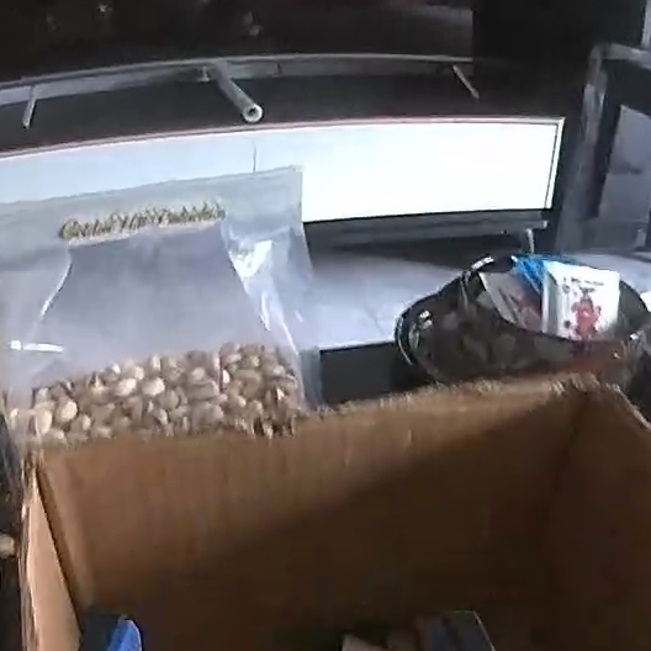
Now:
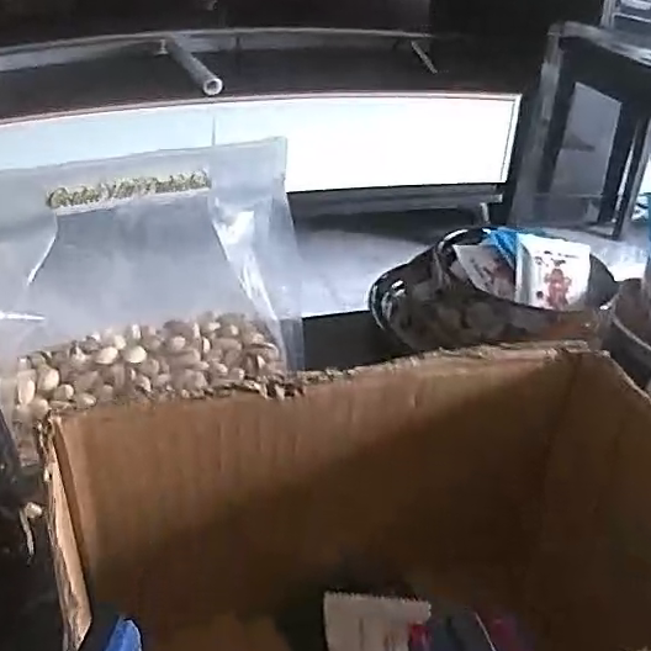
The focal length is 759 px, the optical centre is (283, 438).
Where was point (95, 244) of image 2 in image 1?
[111, 275]
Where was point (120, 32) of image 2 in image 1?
[163, 59]
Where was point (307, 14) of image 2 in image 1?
[349, 40]
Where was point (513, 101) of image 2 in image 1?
[556, 125]
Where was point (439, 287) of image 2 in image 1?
[465, 318]
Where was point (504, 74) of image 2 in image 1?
[548, 98]
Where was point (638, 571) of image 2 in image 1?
[648, 617]
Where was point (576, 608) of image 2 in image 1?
out of view
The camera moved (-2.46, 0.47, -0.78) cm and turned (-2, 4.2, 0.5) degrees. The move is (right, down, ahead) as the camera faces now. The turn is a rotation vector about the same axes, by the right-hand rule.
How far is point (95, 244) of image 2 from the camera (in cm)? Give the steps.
Same point in image 1: (111, 275)
Lens distortion: too large to triangulate
Depth by eye: about 44.1 cm
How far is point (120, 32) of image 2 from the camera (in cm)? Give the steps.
Same point in image 1: (163, 59)
Lens distortion: too large to triangulate
Depth by eye: about 138.9 cm
